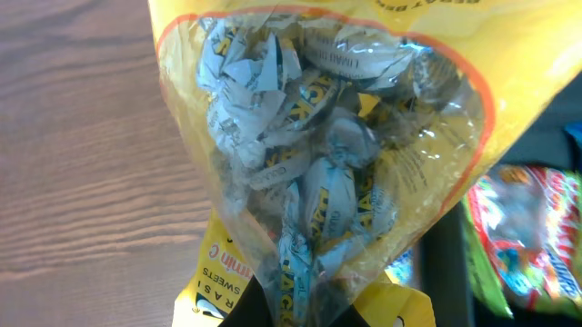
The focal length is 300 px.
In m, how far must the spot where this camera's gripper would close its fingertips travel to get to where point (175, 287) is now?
0.255

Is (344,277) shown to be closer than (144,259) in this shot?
Yes

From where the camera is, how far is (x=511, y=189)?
0.856 ft

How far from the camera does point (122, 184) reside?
31.0 centimetres

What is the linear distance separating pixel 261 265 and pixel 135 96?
309 mm

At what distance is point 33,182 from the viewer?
31.6 centimetres

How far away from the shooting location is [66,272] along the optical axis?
306 mm

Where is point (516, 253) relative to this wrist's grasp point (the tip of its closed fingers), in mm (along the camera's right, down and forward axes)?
(194, 44, 158)

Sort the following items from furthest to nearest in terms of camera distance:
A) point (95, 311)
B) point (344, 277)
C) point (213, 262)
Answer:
point (95, 311)
point (213, 262)
point (344, 277)

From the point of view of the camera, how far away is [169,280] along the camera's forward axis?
0.986 feet

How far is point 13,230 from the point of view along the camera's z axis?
0.313 m

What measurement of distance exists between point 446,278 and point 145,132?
0.316m

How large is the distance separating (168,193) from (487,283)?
31.2cm

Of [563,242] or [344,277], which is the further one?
[563,242]

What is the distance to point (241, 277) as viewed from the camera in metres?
0.146

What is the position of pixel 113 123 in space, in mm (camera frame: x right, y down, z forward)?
(-194, -43, 316)

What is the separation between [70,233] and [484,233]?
0.407 meters

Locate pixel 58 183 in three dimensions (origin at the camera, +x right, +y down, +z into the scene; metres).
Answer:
(-0.253, 0.020, 0.314)

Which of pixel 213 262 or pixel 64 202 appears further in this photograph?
pixel 64 202

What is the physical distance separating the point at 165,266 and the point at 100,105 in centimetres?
18.7

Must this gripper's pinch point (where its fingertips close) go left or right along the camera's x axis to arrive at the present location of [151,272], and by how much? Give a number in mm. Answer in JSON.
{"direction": "left", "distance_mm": 146}

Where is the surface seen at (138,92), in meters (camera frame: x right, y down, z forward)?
(-0.167, -0.078, 0.317)

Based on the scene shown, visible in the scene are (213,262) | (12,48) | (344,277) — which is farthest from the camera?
(12,48)

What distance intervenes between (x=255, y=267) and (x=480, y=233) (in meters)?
0.255

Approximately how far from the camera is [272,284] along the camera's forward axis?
70 mm

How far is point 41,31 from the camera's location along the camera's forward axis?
12.92 inches

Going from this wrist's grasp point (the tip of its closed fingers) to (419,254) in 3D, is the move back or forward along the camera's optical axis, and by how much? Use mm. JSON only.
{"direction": "forward", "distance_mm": 166}
